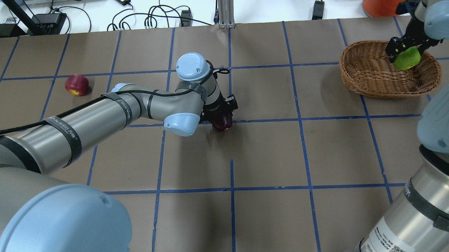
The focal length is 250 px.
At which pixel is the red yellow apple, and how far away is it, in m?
(76, 85), 0.910 m
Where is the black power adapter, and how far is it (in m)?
(184, 22), 1.169 m
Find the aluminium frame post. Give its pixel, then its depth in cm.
(226, 7), 97.2 cm
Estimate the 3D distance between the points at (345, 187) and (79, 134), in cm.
73.9
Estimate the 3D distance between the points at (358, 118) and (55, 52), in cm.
126.9
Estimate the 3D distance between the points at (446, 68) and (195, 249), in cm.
110.5
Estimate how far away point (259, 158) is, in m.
0.825
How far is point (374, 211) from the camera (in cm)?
73.5
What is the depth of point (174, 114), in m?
0.556
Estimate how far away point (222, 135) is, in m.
0.864
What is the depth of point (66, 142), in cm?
37.6
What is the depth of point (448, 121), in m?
0.302
